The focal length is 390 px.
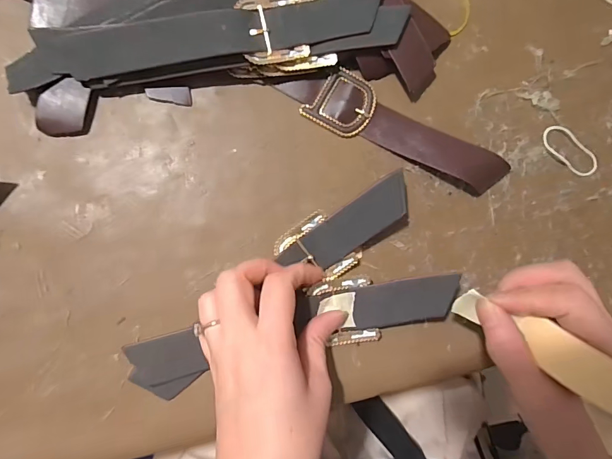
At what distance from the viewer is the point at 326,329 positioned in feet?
0.896

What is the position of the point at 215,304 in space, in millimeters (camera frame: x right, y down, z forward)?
(-57, 47, 249)

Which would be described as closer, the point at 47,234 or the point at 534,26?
the point at 47,234

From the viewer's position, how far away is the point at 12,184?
27.3cm

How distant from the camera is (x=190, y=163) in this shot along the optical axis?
289 mm

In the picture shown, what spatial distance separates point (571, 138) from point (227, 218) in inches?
11.11

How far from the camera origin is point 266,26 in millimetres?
276

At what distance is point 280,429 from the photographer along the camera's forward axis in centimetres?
22.1

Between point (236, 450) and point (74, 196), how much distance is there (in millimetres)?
202

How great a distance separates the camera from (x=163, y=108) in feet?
0.954

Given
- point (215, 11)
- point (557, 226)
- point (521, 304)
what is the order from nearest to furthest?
point (521, 304)
point (215, 11)
point (557, 226)

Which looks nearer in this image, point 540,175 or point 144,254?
point 144,254

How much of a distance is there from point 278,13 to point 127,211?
18.0cm

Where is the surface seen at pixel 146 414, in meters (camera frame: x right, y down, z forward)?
(-0.110, 0.127, 0.275)

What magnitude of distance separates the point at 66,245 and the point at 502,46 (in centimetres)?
37.0

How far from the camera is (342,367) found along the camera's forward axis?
0.944 feet

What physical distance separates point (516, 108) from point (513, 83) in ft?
0.071

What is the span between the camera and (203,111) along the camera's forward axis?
29.4 cm

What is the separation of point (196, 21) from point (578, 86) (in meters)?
0.307

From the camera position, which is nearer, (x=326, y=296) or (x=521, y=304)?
(x=521, y=304)

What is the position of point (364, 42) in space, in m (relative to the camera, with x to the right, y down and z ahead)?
(0.043, -0.139, 0.284)

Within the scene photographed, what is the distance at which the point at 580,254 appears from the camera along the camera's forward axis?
1.009ft

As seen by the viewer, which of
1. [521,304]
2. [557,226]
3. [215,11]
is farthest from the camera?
[557,226]
